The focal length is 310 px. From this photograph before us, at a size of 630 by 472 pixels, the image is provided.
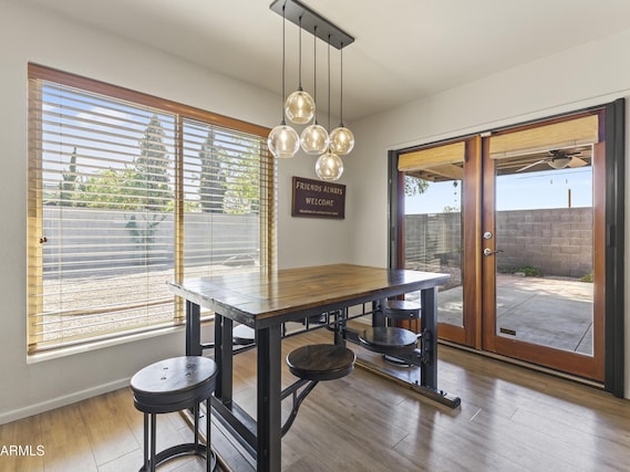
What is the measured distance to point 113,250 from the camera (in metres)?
2.33

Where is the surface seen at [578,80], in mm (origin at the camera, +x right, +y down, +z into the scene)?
(2033, -1203, 2352)

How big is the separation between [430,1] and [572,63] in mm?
1372

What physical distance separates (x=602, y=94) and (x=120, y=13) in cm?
344

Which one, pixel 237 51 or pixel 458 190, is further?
pixel 458 190

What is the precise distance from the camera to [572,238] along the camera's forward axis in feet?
8.04

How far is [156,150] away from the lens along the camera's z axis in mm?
2518

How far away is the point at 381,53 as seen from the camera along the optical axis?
2.49m

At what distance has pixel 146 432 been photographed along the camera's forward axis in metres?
1.38

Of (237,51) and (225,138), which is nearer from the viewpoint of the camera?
(237,51)

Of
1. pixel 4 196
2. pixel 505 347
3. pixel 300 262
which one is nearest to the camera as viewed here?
pixel 4 196

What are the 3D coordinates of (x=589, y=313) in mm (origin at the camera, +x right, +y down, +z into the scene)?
(2136, 602, 2370)

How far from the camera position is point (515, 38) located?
2.25 m

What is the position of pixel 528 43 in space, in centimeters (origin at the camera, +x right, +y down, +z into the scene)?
(162, -146, 232)

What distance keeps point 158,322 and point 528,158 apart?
11.3ft

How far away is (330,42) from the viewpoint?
2.34m

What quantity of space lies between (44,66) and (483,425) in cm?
356

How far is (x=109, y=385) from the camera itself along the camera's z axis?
2.25 meters

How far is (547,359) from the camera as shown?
2516 mm

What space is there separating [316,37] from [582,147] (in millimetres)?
2243

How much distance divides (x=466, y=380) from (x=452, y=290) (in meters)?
0.98

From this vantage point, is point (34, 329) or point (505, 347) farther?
point (505, 347)

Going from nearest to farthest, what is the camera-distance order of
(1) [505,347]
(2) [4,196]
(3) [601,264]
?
(2) [4,196], (3) [601,264], (1) [505,347]
